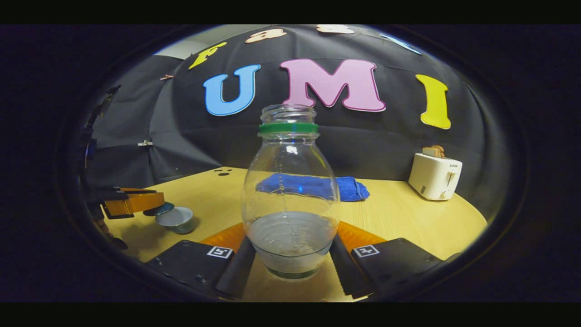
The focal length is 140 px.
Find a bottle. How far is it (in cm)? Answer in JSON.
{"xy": [291, 201], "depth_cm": 7.6}
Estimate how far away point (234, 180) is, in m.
0.507
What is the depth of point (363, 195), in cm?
36.0
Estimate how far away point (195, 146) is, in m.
0.560
